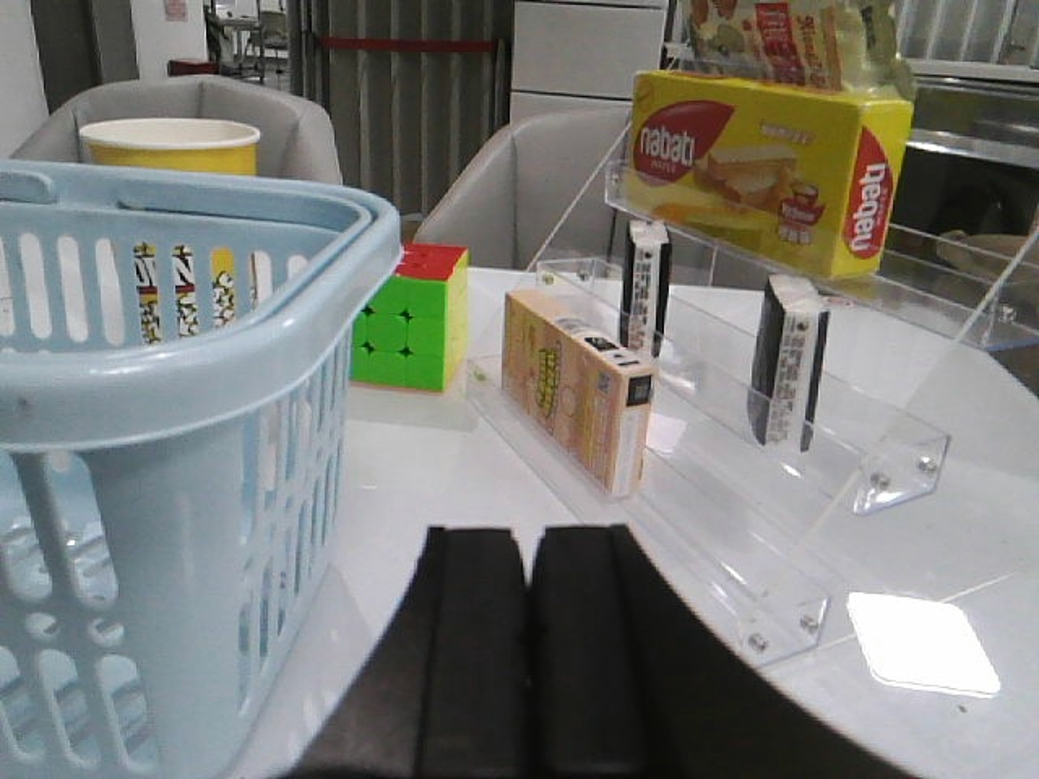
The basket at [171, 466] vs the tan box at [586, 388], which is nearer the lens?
The basket
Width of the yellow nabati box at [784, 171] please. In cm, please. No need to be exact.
Roughly 9 cm
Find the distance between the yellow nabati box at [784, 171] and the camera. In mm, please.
Roughly 438 mm
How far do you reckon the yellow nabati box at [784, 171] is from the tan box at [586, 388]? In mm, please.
Roughly 164 mm
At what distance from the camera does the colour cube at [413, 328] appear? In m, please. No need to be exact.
Roughly 0.58 m
